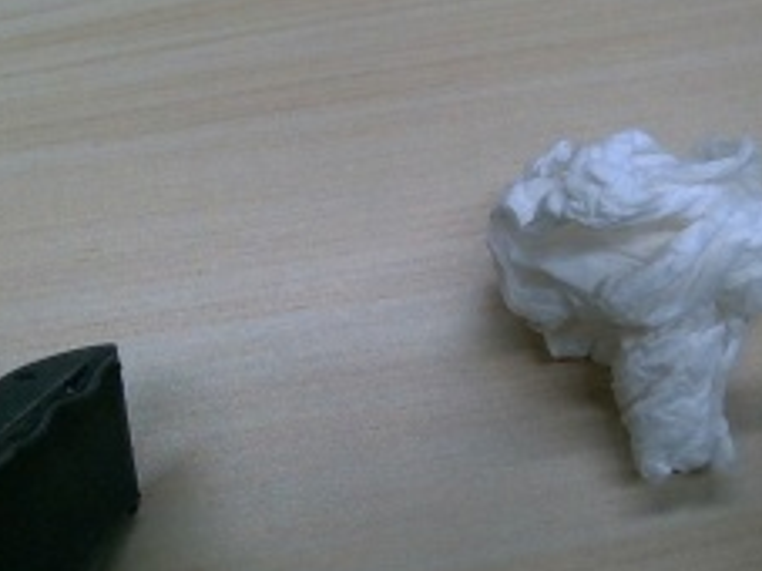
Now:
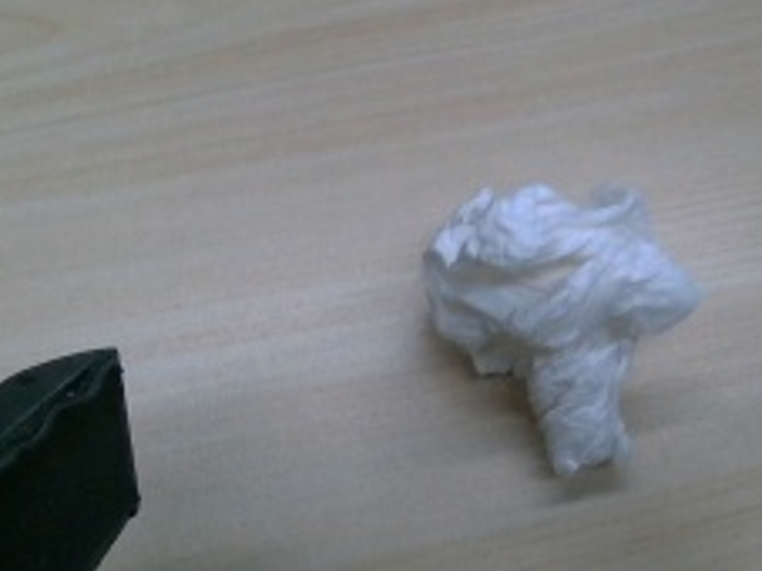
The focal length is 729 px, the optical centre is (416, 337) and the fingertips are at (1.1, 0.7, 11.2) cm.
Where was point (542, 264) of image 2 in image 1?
[640, 225]
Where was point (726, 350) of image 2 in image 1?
out of view
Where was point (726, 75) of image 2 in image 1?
out of view
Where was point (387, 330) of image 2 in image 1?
[443, 305]
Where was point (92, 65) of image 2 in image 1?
[111, 5]
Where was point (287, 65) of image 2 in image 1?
[329, 7]
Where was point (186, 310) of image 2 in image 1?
[208, 277]
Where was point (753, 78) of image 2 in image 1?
out of view
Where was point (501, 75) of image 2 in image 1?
[574, 22]
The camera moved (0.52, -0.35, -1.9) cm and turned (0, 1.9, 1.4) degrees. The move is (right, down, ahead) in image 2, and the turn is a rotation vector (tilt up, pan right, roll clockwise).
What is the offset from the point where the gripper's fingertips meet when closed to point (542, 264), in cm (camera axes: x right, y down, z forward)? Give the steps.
Same point in image 1: (640, 225)
Lens distortion: small
Corrected for the turn = (640, 225) rotated by (0, -1.9, -1.4) degrees = (611, 221)
Disparity in x = 611 - 542 = 69 px
Pixels from centre = 611 - 416 = 195 px
Depth = (focal length × move right - pixels from centre × move ahead) / disparity = (729 × 0.52 - 195 × (-1.9)) / 69 = (379.08 - (-370.5)) / 69 = 749.58 / 69 = 10.9 cm
Right of the camera = (x - centre x) × depth / focal length = (542 - 416) × 10.9 / 729 = 1.9 cm
Down from the camera = (y - centre y) × depth / focal length = (264 - 337) × 10.9 / 729 = -1.1 cm
Offset = (right, down, depth) - fingertips = (1.9, -1.1, 10.9) - (1.1, 0.7, 11.2) = (0.8, -1.8, -0.3) cm
Between the fingers? maybe
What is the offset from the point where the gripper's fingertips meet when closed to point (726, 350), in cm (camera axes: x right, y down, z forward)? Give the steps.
Same point in image 1: out of view, so can't triangulate
Depth by eye ≈ 12.4 cm
Right of the camera = (x - centre x) × depth / focal length = (726 - 416) × 12.4 / 729 = 5.3 cm
Down from the camera = (y - centre y) × depth / focal length = (350 - 337) × 12.4 / 729 = 0.2 cm
Offset = (right, down, depth) - fingertips = (5.3, 0.2, 12.4) - (1.1, 0.7, 11.2) = (4.2, -0.5, 1.2) cm
Between the fingers? maybe
